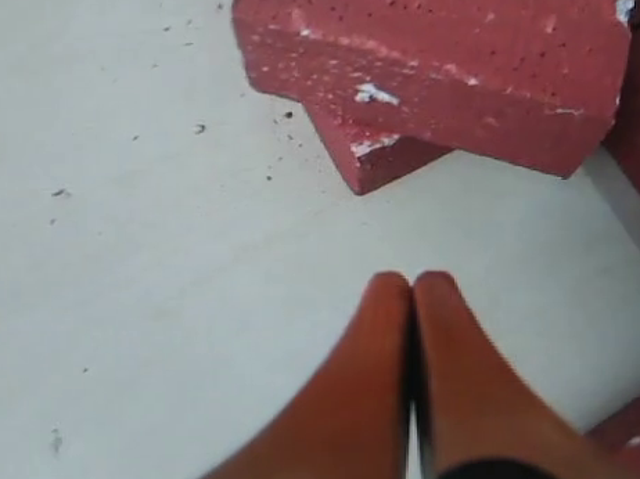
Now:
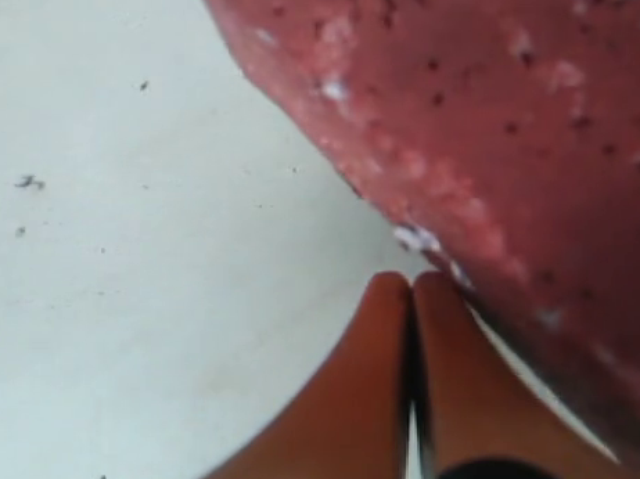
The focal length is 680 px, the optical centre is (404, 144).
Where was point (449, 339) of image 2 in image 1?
on the gripper
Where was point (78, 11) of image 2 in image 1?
[100, 97]
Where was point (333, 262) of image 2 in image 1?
[242, 241]
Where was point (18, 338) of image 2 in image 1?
[46, 282]
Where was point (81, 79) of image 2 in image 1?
[98, 135]
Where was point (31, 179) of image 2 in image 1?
[62, 190]
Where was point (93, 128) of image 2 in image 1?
[102, 162]
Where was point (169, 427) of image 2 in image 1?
[133, 337]
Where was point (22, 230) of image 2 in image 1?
[54, 220]
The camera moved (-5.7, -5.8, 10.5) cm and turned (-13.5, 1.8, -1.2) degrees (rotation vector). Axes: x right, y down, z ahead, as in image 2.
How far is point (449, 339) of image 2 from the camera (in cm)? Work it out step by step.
Match in image 1: it moves with the camera, so can't triangulate
Depth ~ 9.1 cm
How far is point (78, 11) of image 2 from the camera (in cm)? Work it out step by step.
Match in image 1: (100, 97)
Lens distortion: small
With the camera's turn undone = (100, 97) rotated by (13.5, -1.8, 1.2) degrees = (62, -79)
Shift in y = -79 - 11 = -90 px
Pixels from centre = -79 - 144 = -223 px
Depth = (focal length * move down - pixels from centre * move ahead) / shift = (680 * (-5.8) - (-223) * 10.5) / (-90) = (-3944 - (-2341.5)) / (-90) = -1602.5 / (-90) = 17.8 cm
